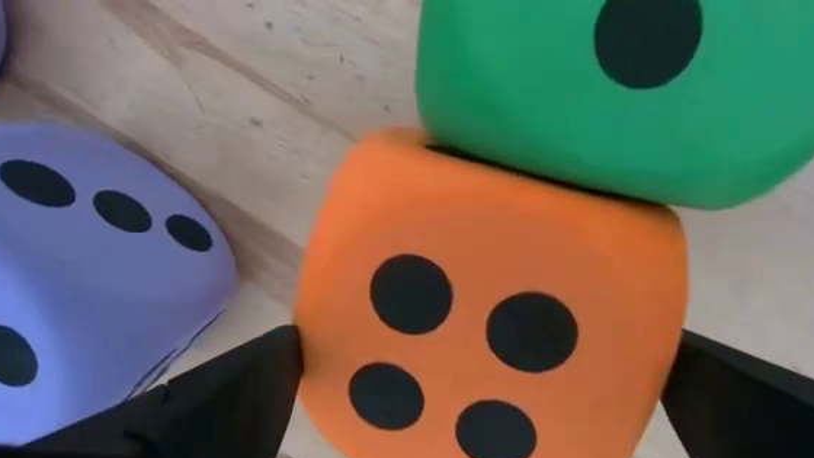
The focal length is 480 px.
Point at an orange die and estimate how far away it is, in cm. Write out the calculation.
Pixel: (492, 320)
Edges: (301, 278), (660, 387)
Apparent size = √((660 − 301)² + (387 − 278)²) = 375 px
Actual size ≈ 7.2 cm
Distance = focal length × actual size / apparent size = 480 × 7.2 / 375 = 9.2 cm
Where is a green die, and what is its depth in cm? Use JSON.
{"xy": [630, 87], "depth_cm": 6.8}
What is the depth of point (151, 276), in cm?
14.1
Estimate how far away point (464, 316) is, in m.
0.09
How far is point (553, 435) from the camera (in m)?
0.09
